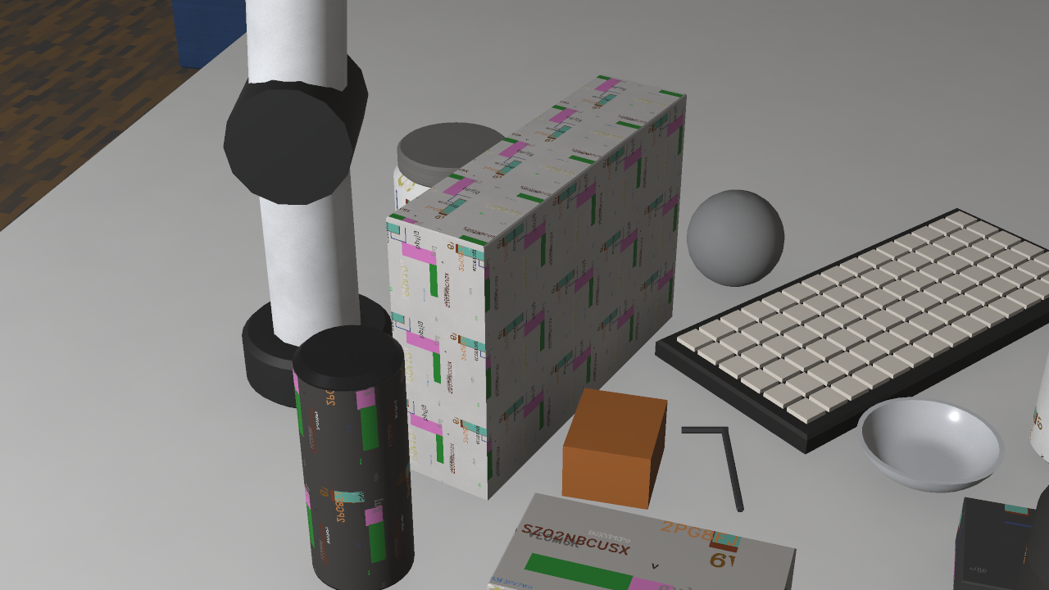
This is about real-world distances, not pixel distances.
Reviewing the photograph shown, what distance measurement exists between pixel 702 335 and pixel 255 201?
15.21 inches

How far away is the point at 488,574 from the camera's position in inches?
28.81

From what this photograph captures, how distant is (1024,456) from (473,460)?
32.1cm

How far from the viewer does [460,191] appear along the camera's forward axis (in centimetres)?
74.9

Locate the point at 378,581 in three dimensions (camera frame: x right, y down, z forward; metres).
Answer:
(-0.074, 0.145, 0.712)

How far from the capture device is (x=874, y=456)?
0.78 meters

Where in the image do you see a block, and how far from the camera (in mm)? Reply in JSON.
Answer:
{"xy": [614, 448], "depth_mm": 766}

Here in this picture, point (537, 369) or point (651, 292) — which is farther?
point (651, 292)

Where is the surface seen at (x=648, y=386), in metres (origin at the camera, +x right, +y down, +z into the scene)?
(0.077, 0.057, 0.877)

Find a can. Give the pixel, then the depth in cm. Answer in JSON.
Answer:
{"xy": [355, 456], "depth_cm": 66.9}

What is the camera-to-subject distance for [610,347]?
0.87 m

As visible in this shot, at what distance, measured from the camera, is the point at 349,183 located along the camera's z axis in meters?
0.82

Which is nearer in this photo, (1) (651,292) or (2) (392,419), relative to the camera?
(2) (392,419)

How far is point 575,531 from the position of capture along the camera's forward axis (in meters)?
0.64

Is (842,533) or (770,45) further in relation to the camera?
(770,45)

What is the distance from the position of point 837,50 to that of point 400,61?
420 millimetres

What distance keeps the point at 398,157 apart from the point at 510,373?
19.5 centimetres

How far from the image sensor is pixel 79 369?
89.2cm

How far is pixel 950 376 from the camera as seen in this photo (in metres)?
0.89
